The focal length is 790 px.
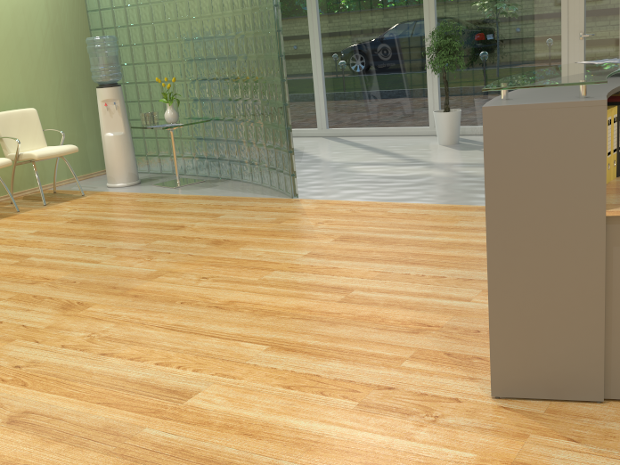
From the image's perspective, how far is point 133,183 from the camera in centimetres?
824

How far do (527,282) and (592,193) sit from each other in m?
0.38

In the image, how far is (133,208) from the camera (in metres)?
7.04

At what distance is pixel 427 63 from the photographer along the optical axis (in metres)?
9.71

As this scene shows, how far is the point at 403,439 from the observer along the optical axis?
8.79ft

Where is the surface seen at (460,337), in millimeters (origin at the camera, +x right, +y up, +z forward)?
(675, -468, 3510)

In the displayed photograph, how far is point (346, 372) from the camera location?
10.7 ft

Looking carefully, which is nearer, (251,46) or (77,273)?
(77,273)

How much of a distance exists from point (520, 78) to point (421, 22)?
7062 millimetres

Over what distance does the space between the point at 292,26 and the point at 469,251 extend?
6.57m

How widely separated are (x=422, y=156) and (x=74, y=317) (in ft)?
16.4

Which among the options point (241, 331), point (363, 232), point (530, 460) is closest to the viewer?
point (530, 460)

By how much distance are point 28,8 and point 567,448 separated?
7408 mm

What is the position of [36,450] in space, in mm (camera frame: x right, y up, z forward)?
(-986, -787, 2852)

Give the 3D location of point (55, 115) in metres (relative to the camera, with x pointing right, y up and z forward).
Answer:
(-2.73, 1.25, 8.56)

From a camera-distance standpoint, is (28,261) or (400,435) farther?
(28,261)

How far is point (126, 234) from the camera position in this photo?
608 cm

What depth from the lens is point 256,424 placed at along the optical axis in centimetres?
289

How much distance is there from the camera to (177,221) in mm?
6380

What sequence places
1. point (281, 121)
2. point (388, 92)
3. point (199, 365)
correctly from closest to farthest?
point (199, 365) < point (281, 121) < point (388, 92)

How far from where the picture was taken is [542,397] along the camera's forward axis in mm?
2852

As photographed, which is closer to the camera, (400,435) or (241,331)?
(400,435)

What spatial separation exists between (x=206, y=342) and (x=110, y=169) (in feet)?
16.0
